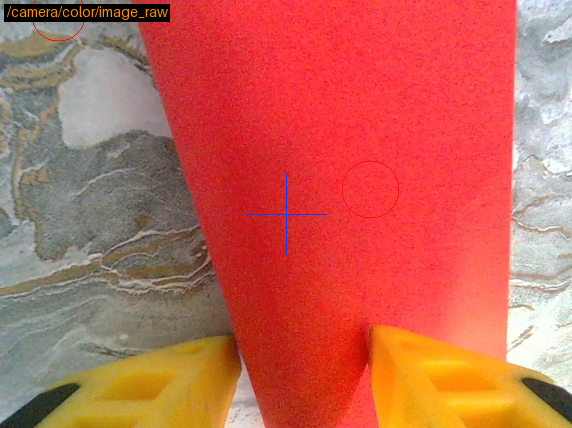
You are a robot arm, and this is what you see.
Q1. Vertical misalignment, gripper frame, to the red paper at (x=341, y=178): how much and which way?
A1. Up: 4.4 cm

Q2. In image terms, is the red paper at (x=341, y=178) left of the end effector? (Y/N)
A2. N

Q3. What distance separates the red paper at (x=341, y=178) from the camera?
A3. 8.2 cm

